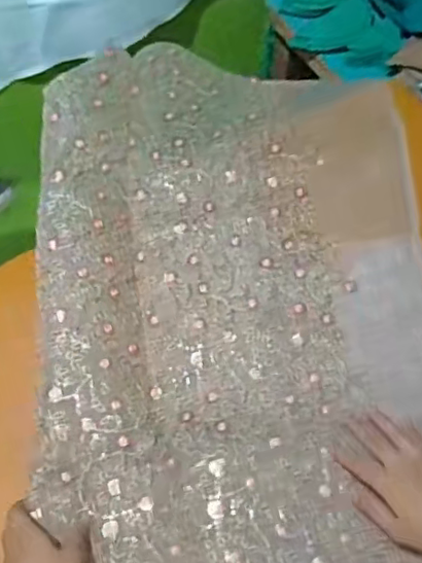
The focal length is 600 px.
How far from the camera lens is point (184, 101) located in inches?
31.19

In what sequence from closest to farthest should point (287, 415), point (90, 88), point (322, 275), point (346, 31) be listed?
point (287, 415), point (322, 275), point (90, 88), point (346, 31)

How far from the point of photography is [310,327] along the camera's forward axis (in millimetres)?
633

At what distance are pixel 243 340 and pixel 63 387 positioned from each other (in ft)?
0.622

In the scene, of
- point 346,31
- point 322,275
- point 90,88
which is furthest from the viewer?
point 346,31

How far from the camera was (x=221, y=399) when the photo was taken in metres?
0.596

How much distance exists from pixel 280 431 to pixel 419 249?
0.852 ft

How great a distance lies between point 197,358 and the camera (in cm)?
61.8

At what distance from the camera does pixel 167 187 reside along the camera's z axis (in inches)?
28.11

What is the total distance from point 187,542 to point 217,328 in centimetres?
21.9

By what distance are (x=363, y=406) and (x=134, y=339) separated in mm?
240

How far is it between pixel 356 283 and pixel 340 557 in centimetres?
28.2

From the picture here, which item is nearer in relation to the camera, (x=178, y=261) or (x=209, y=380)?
(x=209, y=380)

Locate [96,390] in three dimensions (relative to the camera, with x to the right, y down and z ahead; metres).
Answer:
(-0.110, 0.108, 0.571)

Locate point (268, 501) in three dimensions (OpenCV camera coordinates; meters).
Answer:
(0.053, 0.204, 0.532)

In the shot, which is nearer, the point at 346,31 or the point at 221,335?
the point at 221,335

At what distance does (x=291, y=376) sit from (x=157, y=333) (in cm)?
14.6

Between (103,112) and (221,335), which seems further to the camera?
(103,112)

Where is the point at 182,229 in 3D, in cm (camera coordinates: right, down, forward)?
(-3.1, -5.3, 69.0)

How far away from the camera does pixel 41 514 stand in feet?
1.706

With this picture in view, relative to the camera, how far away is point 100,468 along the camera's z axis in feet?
1.809

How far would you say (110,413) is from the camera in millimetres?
565

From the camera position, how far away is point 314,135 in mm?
775
